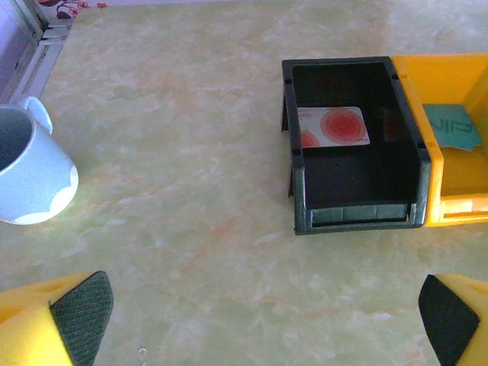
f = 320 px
Is the pixel column number of the pale blue mug lower than that of the image's centre column?

Yes

As seen from the camera, a string stretched from the pale blue mug to the gripper would run in which direction, left or right?

Right

Swinging the camera left or right: which one points it more at the orange bin at (476, 185)?

Right

